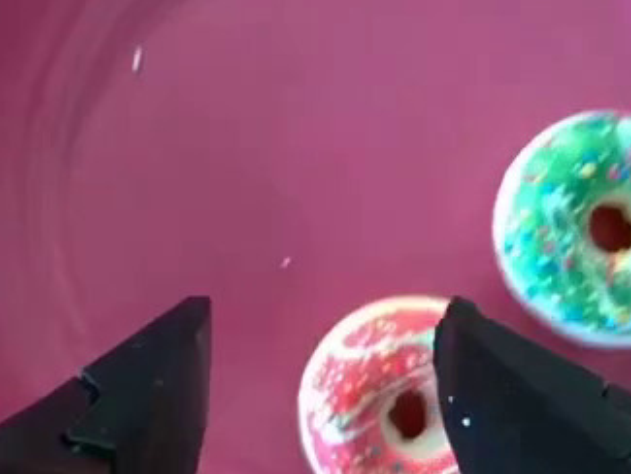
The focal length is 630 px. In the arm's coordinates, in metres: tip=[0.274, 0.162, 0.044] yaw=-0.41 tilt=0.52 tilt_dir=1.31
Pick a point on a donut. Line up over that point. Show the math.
Donut: pixel (618, 236)
Going straight down, the gripper lands at: (334, 332)
Gap right in the picture ≈ 0.062 m
Gap up in the picture ≈ 0.019 m
Picture right, in the arm's axes = (cos(yaw), sin(yaw)) = (cos(-0.41), sin(-0.41)) = (0.917, -0.399)
Picture up, in the arm's axes = (-sin(yaw), cos(yaw)) = (0.399, 0.917)
Move = gap right · picture right + gap up · picture up = 0.062 · (0.917, -0.399) + 0.019 · (0.399, 0.917) = (0.064, -0.007) m
Target = tip + move = (0.274, 0.162) + (0.064, -0.007) = (0.338, 0.155) m
Length of the move = √(0.064² + (-0.007)²) = 0.064 m
Lined up already (within 0.02 m)? 0.064 ≥ 0.02, so no
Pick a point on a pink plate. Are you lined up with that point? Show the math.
Pink plate: pixel (257, 59)
Going straight down, the gripper lands at: (334, 332)
Gap right in the picture ≈ -0.018 m
Gap up in the picture ≈ 0.066 m
Picture right, in the arm's axes = (cos(yaw), sin(yaw)) = (cos(-0.41), sin(-0.41)) = (0.917, -0.399)
Picture up, in the arm's axes = (-sin(yaw), cos(yaw)) = (0.399, 0.917)
Move = gap right · picture right + gap up · picture up = -0.018 · (0.917, -0.399) + 0.066 · (0.399, 0.917) = (0.010, 0.068) m
Target = tip + move = (0.274, 0.162) + (0.010, 0.068) = (0.284, 0.230) m
Length of the move = √(0.010² + 0.068²) = 0.069 m
Lined up (within 0.02 m)? 0.069 ≥ 0.02, so no
